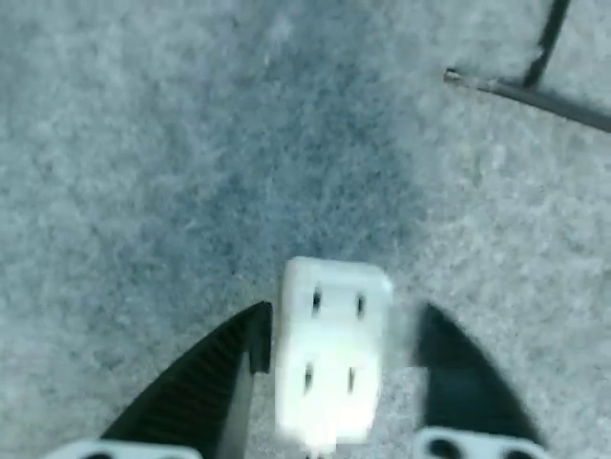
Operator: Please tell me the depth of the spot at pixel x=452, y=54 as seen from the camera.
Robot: Around 13.9 centimeters.
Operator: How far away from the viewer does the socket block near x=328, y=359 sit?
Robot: Around 12.2 centimeters.
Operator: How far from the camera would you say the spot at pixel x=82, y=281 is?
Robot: Around 12.4 centimeters.
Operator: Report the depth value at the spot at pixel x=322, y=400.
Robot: Around 12.3 centimeters.
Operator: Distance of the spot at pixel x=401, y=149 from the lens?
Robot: Around 13.9 centimeters.
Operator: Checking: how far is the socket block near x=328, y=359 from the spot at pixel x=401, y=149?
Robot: Around 6.9 centimeters.
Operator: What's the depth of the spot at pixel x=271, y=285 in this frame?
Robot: Around 13.5 centimeters.
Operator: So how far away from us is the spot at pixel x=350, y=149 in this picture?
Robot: Around 13.7 centimeters.
